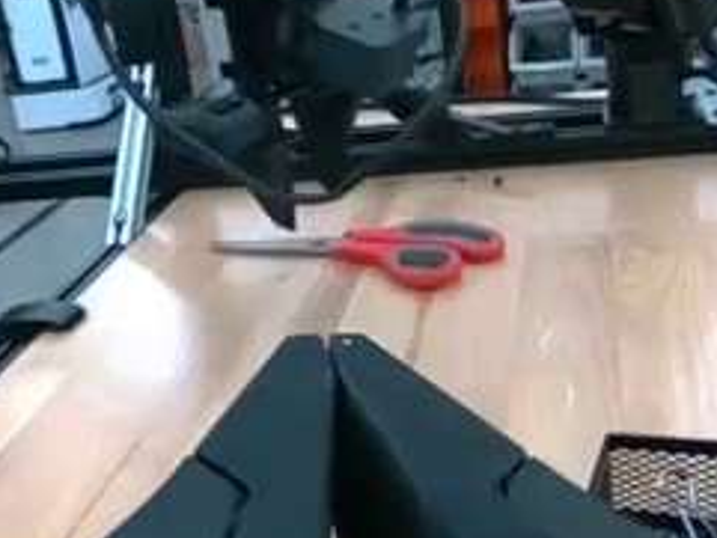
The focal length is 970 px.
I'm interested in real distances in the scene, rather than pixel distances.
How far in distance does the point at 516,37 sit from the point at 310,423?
2.16 m

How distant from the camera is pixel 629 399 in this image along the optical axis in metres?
0.42

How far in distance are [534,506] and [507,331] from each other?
0.42 metres

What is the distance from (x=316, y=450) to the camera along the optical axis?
0.253 feet

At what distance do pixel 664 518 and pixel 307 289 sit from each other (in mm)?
270

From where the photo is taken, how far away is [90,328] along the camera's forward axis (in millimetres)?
543

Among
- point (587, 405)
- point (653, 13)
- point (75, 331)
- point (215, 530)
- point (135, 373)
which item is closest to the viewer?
point (215, 530)

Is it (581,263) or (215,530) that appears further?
(581,263)

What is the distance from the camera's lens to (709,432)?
39.2 centimetres

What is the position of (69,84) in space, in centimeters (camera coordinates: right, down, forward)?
(-108.6, -69.2, 347.5)

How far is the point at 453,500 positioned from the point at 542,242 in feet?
1.66

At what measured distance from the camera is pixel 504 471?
73 mm

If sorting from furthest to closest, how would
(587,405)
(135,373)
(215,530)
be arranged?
(135,373)
(587,405)
(215,530)

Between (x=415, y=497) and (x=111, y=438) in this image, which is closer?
(x=415, y=497)

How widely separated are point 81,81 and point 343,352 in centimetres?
359.2

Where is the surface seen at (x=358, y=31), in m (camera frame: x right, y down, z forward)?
(-0.001, -0.125, 0.504)

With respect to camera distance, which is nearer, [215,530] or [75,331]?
[215,530]

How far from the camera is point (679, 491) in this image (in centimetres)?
32.5

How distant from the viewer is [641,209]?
1.932 ft

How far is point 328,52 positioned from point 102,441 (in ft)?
0.76

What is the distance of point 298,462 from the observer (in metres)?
0.07

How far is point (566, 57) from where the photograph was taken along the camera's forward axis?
6.855ft

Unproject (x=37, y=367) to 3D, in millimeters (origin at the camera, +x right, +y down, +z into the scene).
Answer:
(-175, 54, 509)
